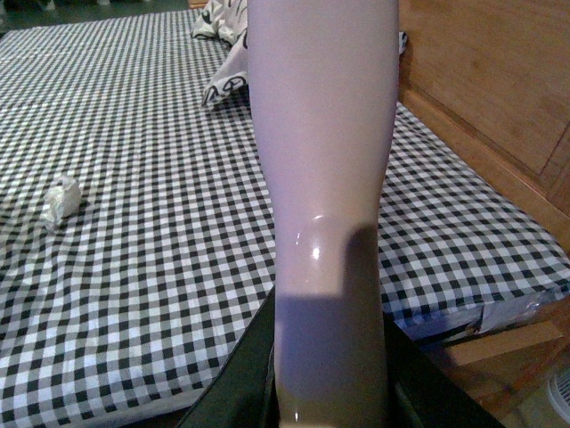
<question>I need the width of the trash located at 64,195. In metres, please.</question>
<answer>0.046 metres</answer>
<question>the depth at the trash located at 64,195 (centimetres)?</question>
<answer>49.7 centimetres</answer>
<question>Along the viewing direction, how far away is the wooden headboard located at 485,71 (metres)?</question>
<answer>0.538 metres</answer>
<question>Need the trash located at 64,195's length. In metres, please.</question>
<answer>0.071 metres</answer>
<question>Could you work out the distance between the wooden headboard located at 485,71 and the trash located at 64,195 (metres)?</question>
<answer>0.649 metres</answer>
